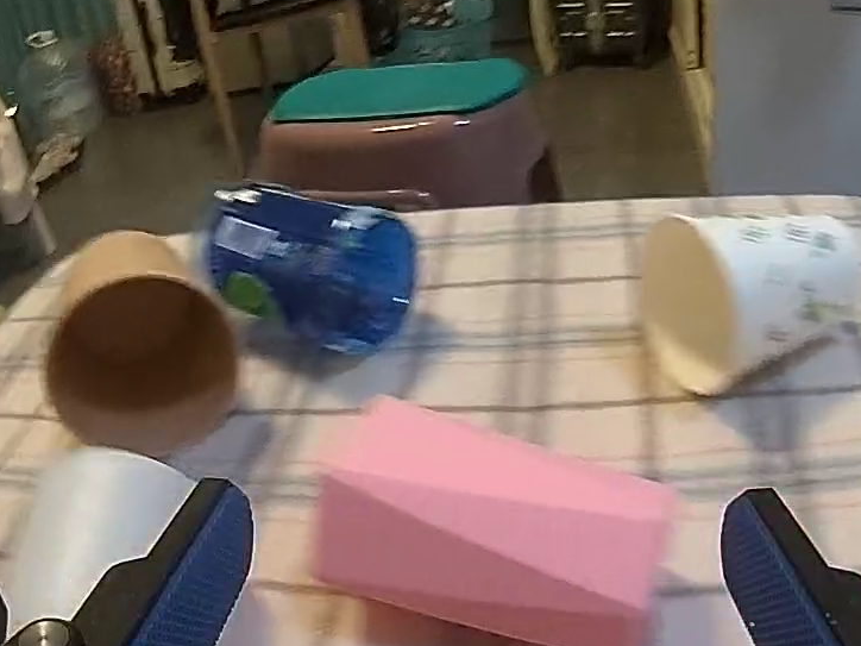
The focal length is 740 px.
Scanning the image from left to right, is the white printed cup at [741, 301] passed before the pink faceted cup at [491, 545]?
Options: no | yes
no
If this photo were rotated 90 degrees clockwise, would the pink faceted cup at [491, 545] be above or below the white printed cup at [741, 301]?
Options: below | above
above
